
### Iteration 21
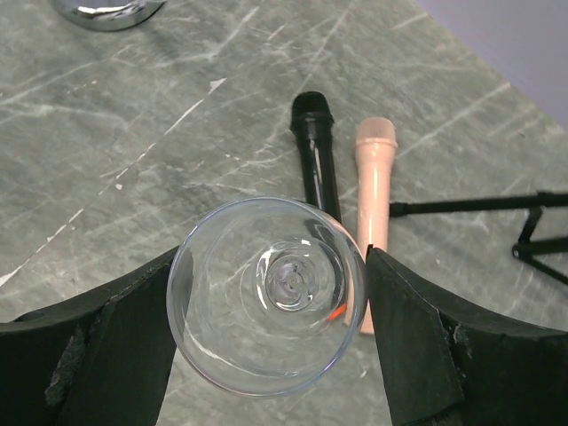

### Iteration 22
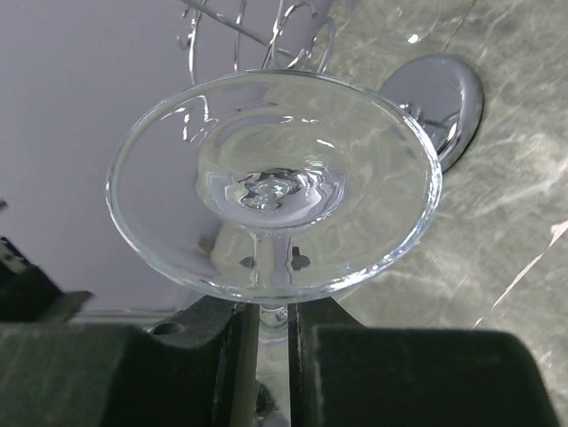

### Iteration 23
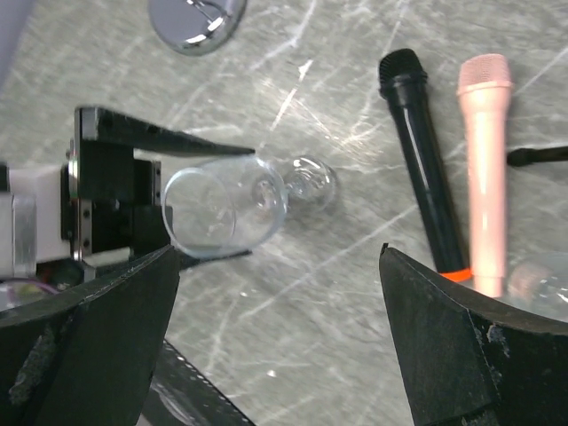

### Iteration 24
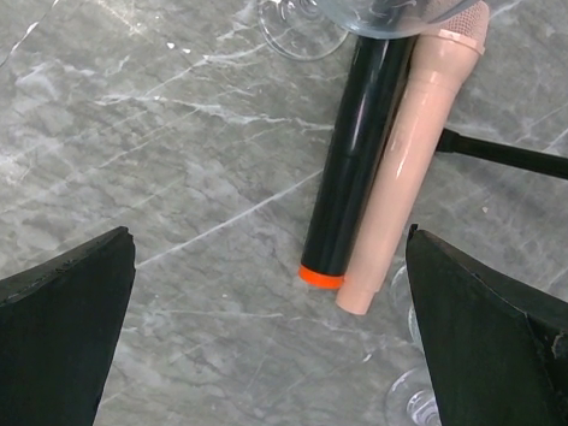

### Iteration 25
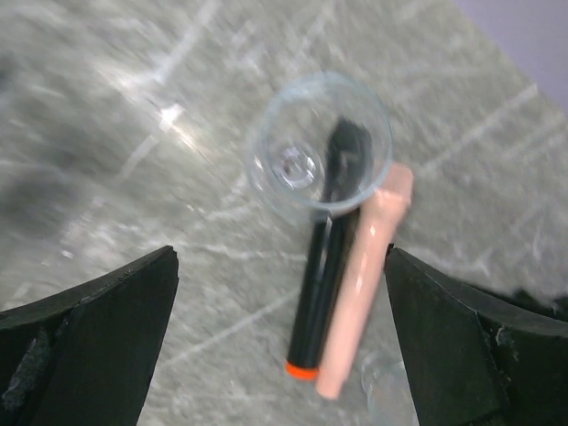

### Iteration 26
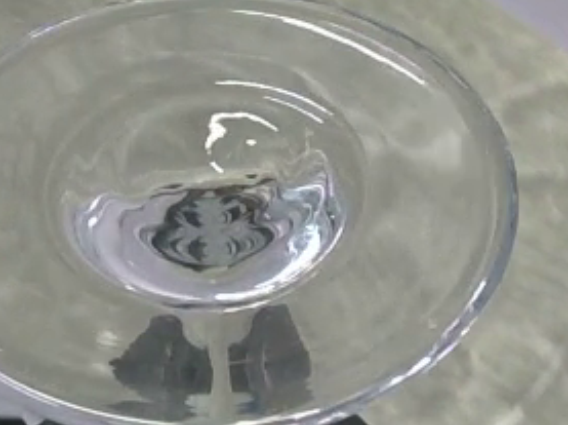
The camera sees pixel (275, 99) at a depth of 4 in.
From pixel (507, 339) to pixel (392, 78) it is 10 in.
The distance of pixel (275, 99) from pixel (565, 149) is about 13 in.
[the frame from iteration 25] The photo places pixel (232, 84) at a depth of 14 in.
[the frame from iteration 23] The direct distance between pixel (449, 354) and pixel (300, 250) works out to 14 in.
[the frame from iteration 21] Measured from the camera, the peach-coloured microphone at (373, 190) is 15 in away.
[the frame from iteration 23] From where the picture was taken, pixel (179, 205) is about 10 in away.
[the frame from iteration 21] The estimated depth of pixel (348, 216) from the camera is 16 in.
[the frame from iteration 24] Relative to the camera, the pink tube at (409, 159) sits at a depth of 13 in.
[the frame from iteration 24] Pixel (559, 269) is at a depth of 16 in.
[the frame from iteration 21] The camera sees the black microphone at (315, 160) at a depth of 15 in.
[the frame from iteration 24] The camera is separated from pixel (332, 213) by 13 in.
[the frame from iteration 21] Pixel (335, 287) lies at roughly 6 in from the camera.
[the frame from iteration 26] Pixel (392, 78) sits 4 in from the camera.
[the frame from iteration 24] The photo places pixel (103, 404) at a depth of 14 in.
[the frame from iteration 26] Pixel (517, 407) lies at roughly 13 in from the camera.
